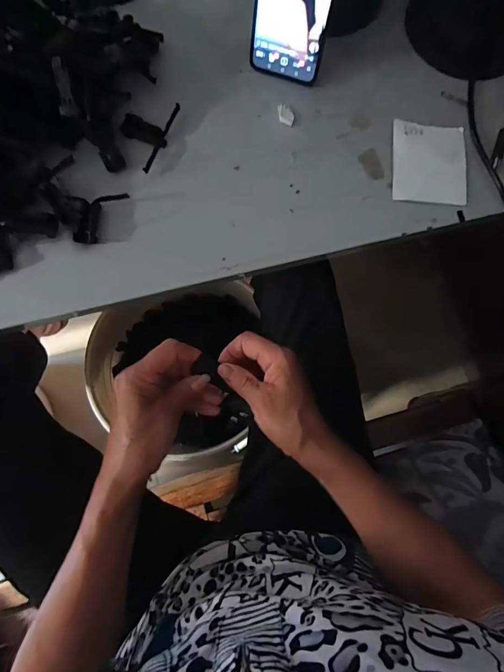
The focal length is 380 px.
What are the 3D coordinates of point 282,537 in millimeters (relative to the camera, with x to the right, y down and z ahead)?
(32, 211, 379)

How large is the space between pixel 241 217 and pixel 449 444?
41.4 centimetres

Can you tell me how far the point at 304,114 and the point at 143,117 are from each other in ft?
0.580

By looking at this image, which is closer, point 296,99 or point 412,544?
point 412,544

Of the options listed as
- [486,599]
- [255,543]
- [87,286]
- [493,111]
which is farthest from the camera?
[493,111]

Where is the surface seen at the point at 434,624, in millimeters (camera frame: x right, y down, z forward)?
(112, 177, 216)

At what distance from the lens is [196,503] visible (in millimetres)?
579

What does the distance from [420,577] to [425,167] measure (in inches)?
16.23

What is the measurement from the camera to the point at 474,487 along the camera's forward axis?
448 millimetres

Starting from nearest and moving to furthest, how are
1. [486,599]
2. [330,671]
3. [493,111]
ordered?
[330,671] → [486,599] → [493,111]

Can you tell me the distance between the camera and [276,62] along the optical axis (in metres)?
0.437

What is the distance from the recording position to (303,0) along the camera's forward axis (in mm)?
388

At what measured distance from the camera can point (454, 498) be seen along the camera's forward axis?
440 mm

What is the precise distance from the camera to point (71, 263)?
1.313 ft

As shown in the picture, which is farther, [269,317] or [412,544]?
[269,317]

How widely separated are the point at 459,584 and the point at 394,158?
42.3cm

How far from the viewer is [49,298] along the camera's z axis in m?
0.395

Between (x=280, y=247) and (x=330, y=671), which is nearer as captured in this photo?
(x=330, y=671)

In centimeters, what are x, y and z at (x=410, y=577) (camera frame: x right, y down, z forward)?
(13.5, 20.6, 30.3)

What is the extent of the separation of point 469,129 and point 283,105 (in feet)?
0.702

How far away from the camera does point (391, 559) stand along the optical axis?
31.2cm

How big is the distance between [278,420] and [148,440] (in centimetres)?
10.4

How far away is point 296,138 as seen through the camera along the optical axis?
0.433m
